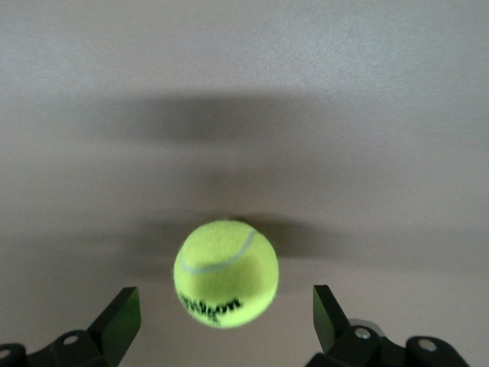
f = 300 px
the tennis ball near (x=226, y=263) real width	6.6 centimeters
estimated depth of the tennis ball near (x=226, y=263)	17.1 centimeters
